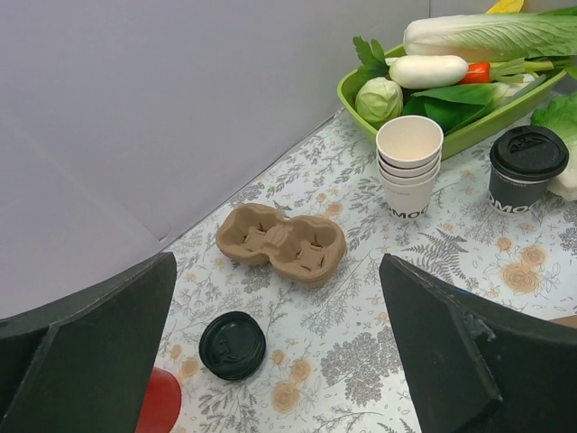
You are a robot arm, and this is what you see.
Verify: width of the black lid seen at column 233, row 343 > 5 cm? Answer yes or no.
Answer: Yes
